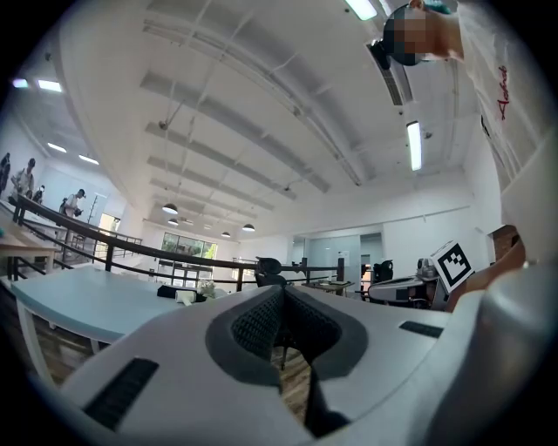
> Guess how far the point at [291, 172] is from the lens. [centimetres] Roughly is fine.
411 centimetres
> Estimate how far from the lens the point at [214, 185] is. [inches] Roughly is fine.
189 inches
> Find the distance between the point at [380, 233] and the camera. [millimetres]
4669 millimetres
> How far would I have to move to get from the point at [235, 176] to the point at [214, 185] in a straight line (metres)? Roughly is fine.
1.10 metres
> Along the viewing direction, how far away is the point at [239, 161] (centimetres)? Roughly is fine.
382 centimetres
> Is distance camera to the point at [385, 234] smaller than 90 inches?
Nope
